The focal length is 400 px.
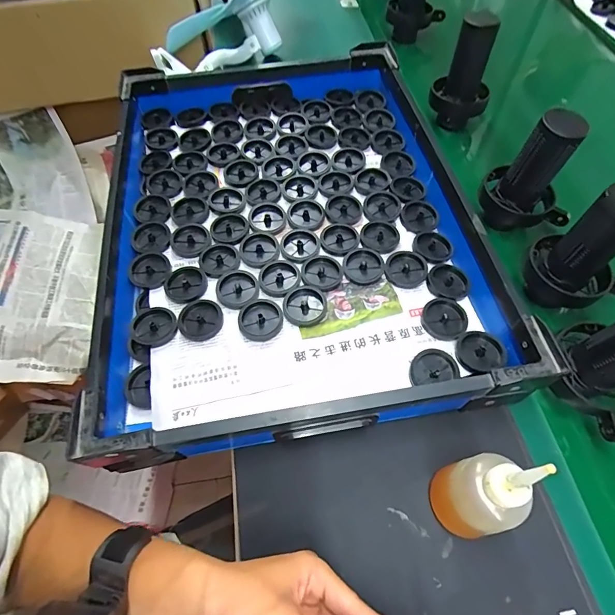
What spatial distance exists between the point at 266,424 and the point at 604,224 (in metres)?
0.41

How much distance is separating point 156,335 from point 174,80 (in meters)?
0.48

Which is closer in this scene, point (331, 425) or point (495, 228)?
point (331, 425)

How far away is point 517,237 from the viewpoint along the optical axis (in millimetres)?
579

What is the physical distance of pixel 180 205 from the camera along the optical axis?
1.892ft

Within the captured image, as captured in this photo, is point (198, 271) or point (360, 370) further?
point (198, 271)

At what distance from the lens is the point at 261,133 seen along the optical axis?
0.66 meters

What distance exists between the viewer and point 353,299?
496 millimetres

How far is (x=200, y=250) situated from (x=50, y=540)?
13.76 inches

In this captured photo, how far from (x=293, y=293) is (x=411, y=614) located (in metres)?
0.34

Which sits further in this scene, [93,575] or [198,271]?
[198,271]

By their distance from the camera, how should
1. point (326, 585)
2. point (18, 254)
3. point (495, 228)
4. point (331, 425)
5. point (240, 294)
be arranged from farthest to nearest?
1. point (18, 254)
2. point (495, 228)
3. point (240, 294)
4. point (331, 425)
5. point (326, 585)

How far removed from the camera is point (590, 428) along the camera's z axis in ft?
1.45

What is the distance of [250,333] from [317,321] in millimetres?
81

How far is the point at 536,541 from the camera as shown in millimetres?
372

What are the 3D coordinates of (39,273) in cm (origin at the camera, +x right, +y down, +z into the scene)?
(-54.8, -7.0, 80.7)

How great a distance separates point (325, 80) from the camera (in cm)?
70.6

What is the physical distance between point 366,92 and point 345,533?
0.68 m

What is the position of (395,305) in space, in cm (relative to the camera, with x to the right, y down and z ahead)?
(10.8, -0.2, 48.8)

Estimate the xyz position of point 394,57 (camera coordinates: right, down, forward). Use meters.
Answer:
(0.151, -0.435, 0.688)

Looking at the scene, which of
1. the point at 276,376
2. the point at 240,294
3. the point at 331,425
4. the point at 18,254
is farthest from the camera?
the point at 18,254

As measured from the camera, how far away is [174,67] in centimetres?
80.6

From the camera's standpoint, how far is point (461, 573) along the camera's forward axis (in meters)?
0.36
